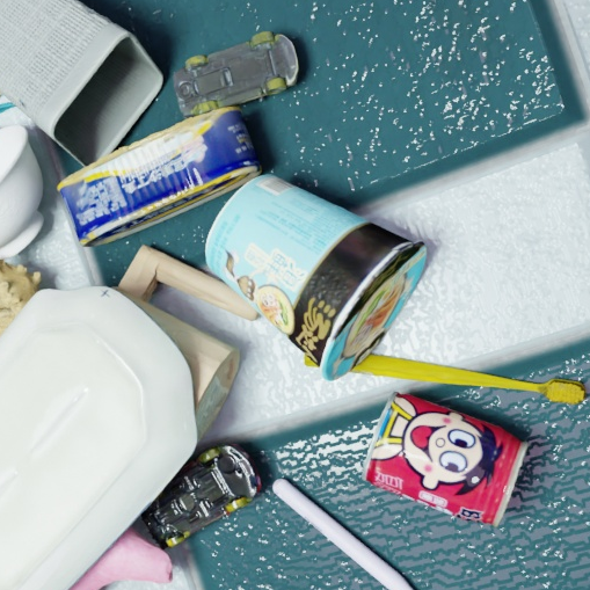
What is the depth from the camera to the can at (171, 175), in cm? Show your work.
Edge pixels: (70, 215), (250, 136)
True size across the line of sight ≈ 14.1 cm
Size in pixels = √((250 − 70)² + (215 − 136)²) = 197 px
Focal length ≈ 1060 px
Distance from the camera = focal length × true size ÷ size in pixels = 1060 × 14.1 ÷ 197 = 75.9 cm
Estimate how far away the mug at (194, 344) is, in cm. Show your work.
Edge pixels: (139, 248), (225, 401)
True size across the line of sight ≈ 12.8 cm
Size in pixels = √((225 − 139)² + (401 − 248)²) = 176 px
Distance from the camera = focal length × true size ÷ size in pixels = 1060 × 12.8 ÷ 176 = 77.1 cm
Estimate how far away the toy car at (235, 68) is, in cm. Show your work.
Edge pixels: (174, 92), (296, 53)
True size across the line of sight ≈ 9.1 cm
Size in pixels = √((296 − 174)² + (92 − 53)²) = 128 px
Distance from the camera = focal length × true size ÷ size in pixels = 1060 × 9.1 ÷ 128 = 75.4 cm
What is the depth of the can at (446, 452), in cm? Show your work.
Edge pixels: (374, 433), (515, 483)
True size across the line of sight ≈ 10.0 cm
Size in pixels = √((515 − 374)² + (483 − 433)²) = 150 px
Distance from the camera = focal length × true size ÷ size in pixels = 1060 × 10.0 ÷ 150 = 70.7 cm
